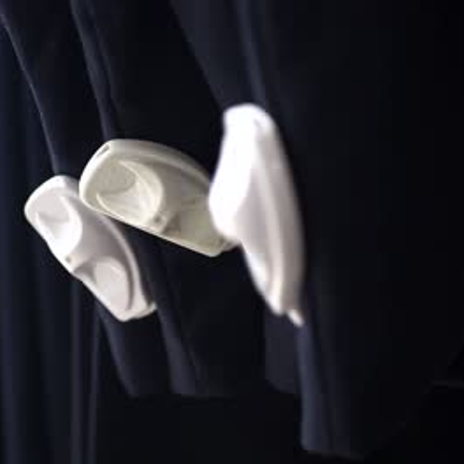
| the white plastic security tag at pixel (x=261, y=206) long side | 6.5 centimeters |
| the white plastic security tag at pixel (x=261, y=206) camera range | 40.2 centimeters |
